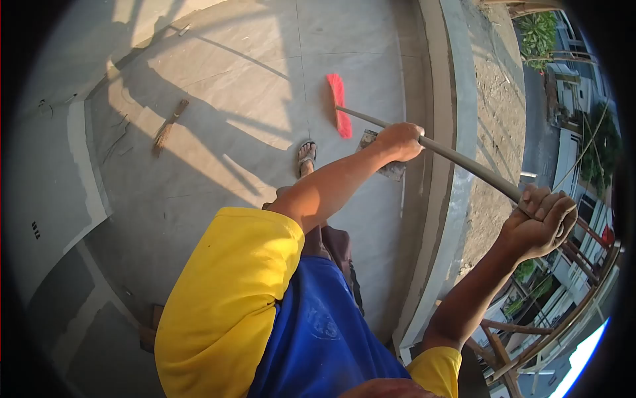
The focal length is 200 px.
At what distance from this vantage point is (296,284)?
243mm

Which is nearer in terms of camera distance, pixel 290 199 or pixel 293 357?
pixel 293 357

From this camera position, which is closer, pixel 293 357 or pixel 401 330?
pixel 293 357

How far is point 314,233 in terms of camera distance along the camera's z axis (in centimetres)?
58.0

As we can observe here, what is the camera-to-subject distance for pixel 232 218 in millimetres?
231

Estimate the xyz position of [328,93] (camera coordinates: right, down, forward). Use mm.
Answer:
(58, -617, 1064)

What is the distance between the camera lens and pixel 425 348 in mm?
273

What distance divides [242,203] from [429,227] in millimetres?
1310

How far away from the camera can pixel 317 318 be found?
20.3 centimetres

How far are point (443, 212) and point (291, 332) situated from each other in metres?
1.151

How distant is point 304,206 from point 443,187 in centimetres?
105.3

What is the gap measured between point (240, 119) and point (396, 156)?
1077 mm

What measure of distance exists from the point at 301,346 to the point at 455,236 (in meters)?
1.241

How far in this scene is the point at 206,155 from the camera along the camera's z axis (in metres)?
1.217

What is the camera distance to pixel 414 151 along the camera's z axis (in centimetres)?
38.0

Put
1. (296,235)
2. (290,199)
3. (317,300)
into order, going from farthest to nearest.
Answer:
1. (290,199)
2. (296,235)
3. (317,300)

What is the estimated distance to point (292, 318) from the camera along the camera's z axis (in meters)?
0.177

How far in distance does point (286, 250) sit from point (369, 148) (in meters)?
0.243

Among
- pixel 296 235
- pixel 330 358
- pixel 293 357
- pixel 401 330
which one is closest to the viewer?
pixel 293 357

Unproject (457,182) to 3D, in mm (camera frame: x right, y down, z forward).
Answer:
(742, -94, 896)

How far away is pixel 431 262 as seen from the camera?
1.163 meters

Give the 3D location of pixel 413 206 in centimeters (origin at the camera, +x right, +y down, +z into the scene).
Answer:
(66.6, 4.6, 131.9)

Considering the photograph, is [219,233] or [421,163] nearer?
[219,233]
